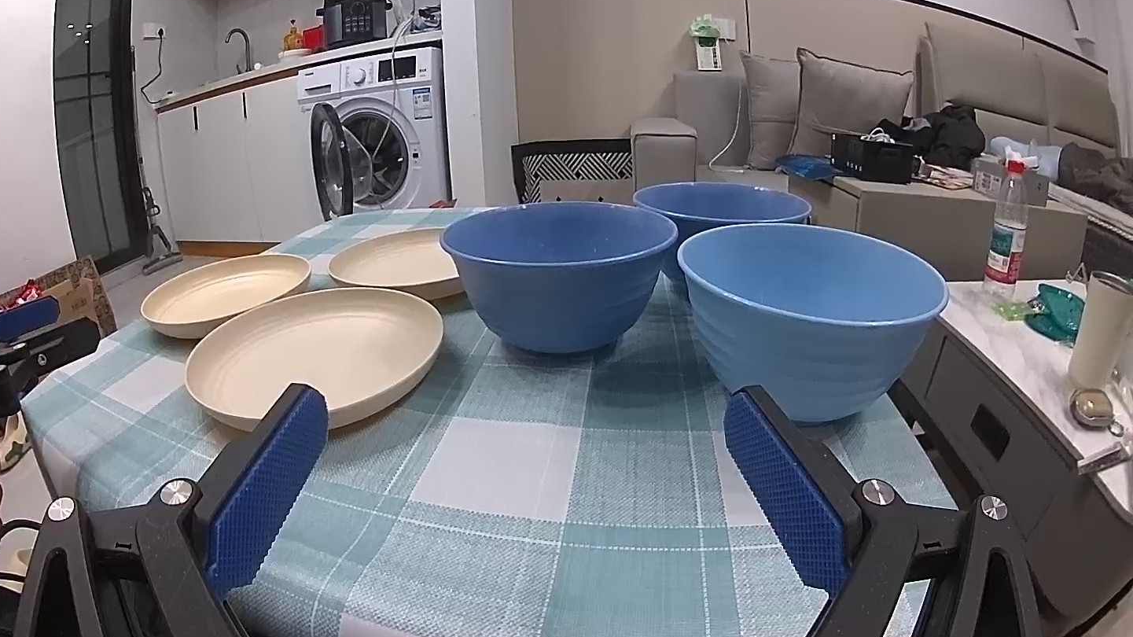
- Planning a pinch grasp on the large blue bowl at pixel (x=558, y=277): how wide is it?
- ~0.122 m
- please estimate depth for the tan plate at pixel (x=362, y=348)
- ~0.348 m
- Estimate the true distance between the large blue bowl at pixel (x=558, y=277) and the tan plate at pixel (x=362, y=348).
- ~0.173 m
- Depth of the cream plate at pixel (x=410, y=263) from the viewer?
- ~0.552 m
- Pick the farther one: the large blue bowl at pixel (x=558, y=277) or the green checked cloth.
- the large blue bowl
